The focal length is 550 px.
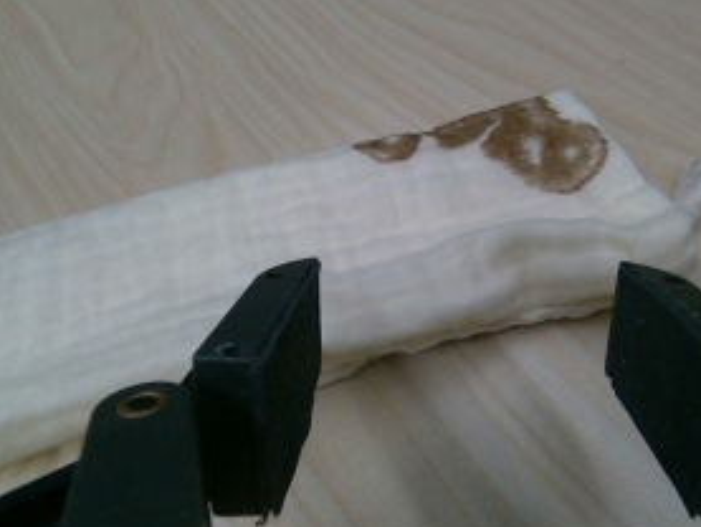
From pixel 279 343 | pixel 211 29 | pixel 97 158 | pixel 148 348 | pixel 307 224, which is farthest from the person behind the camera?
pixel 211 29

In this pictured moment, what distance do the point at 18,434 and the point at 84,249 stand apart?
0.053 m

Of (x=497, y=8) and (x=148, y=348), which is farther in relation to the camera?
(x=497, y=8)

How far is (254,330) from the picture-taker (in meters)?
0.072

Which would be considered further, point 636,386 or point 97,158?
point 97,158

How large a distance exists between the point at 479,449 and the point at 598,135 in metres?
0.095

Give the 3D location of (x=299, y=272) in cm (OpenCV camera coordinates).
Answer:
(-0.8, 0.1, 8.9)

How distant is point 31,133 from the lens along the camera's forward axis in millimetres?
206

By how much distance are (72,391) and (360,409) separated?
0.061m

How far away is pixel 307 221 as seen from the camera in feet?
0.486

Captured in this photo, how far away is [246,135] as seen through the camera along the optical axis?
190mm

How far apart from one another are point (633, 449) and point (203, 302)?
104 millimetres

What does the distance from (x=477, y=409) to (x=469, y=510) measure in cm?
2.2

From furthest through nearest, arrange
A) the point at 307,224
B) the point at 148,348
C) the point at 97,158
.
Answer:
1. the point at 97,158
2. the point at 307,224
3. the point at 148,348

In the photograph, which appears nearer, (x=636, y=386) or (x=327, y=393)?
(x=636, y=386)

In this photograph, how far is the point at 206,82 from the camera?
0.686 feet

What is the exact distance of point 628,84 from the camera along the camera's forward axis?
0.589 ft

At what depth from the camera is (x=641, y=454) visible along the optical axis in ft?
0.379

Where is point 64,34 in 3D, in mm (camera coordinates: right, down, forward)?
(-118, -95, 240)

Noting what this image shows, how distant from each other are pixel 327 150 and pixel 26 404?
9.9 centimetres

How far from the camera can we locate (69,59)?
0.229m

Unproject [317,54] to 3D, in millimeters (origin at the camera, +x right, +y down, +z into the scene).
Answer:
(-12, -79, 210)

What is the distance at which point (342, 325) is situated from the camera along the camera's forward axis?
0.440ft
